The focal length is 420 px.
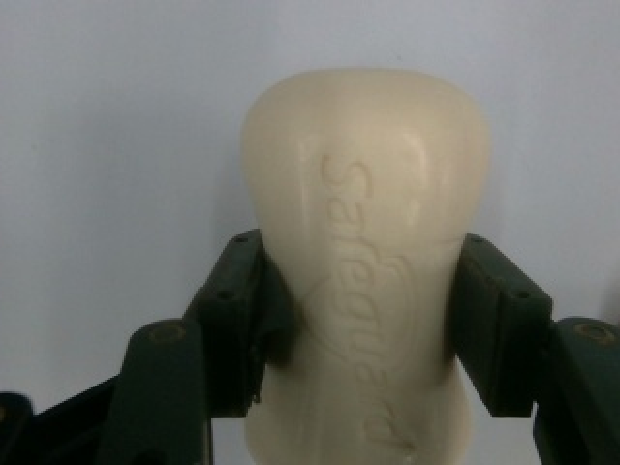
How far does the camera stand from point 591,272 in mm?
144

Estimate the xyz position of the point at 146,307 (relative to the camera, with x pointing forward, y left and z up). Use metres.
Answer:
(0.147, 0.057, -0.026)

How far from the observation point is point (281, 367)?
0.281 feet

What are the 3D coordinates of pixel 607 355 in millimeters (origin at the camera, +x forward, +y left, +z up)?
(61, -44, -18)

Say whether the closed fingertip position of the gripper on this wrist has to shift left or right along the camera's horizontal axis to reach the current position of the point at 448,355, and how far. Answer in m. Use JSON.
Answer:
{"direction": "right", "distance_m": 0.018}

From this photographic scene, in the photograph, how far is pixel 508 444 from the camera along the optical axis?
15.9 centimetres

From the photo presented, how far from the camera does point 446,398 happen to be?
8.7cm

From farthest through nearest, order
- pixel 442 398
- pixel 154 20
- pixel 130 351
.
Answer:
pixel 154 20 → pixel 442 398 → pixel 130 351

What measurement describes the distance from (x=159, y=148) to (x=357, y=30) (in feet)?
0.239

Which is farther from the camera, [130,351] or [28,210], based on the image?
[28,210]

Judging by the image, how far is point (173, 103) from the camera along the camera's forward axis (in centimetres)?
13.4

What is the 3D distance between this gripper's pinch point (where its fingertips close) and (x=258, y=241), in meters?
0.029

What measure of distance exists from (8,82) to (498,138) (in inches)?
6.18

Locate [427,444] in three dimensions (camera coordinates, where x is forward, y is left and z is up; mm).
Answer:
(84, -24, -43)

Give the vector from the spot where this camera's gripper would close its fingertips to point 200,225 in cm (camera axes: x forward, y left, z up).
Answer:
(2.9, 4.7, 0.9)

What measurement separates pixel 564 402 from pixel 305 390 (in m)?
0.045

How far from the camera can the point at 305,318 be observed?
8.2 centimetres

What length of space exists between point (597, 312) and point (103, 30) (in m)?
0.190

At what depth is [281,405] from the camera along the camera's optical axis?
0.087 meters

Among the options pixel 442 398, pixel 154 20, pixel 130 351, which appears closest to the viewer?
pixel 130 351

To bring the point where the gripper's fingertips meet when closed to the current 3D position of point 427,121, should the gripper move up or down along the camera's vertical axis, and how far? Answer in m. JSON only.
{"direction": "up", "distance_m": 0.027}

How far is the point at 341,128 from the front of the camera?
0.075 m

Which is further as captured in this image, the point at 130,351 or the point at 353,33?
the point at 353,33

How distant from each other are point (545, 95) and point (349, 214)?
0.318ft

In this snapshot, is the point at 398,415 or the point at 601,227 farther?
the point at 601,227

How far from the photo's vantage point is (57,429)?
0.061 m

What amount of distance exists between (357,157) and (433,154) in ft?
0.046
